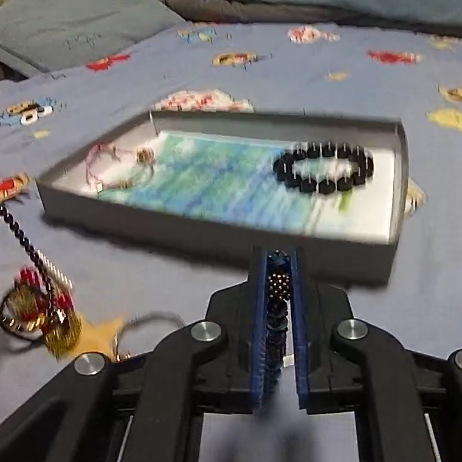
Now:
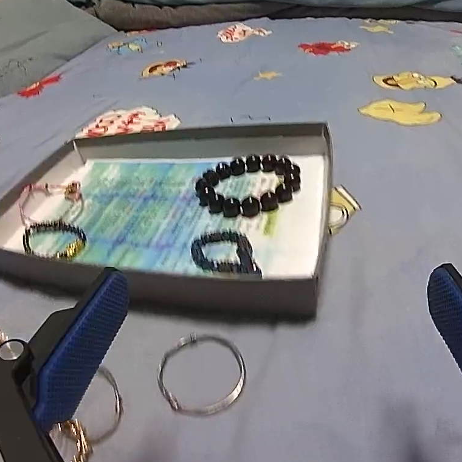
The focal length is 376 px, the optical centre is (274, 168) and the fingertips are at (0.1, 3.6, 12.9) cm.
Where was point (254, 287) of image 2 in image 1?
[337, 249]
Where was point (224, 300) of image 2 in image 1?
[304, 260]
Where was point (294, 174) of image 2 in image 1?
[367, 164]
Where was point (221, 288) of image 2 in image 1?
[305, 247]
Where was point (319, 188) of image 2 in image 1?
[390, 177]
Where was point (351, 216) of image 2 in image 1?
[419, 205]
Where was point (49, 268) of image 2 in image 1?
[123, 220]
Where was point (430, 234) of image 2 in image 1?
out of view
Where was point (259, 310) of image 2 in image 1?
[335, 275]
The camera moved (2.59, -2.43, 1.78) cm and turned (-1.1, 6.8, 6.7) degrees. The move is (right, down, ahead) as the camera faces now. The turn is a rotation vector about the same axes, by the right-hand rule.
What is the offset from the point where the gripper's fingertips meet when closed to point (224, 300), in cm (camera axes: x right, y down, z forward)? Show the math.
In image 1: (304, 260)
Lens distortion: too large to triangulate
Depth ≈ 19.7 cm
Right of the camera ≈ -2.8 cm
Down from the camera ≈ 7.3 cm
Offset = (right, down, depth) − fingertips = (-2.8, 7.3, 19.7) − (0.1, 3.6, 12.9) = (-2.9, 3.7, 6.8) cm
Between the fingers? no
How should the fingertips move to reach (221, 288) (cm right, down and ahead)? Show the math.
In image 1: (305, 247)
Lens distortion: too large to triangulate
Depth ≈ 19.2 cm
Right of the camera ≈ -2.8 cm
Down from the camera ≈ 6.4 cm
Offset = (right, down, depth) − fingertips = (-2.8, 6.4, 19.2) − (0.1, 3.6, 12.9) = (-2.9, 2.8, 6.3) cm
Between the fingers? no
